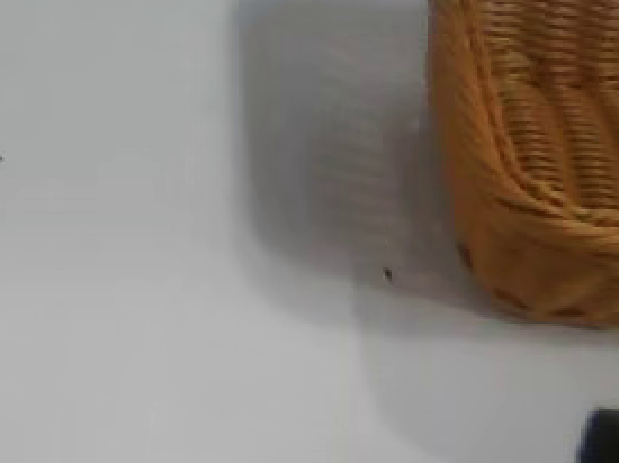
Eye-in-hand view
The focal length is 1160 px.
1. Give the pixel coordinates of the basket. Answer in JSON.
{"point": [507, 194]}
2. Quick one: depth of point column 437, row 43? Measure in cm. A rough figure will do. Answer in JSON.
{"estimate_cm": 41}
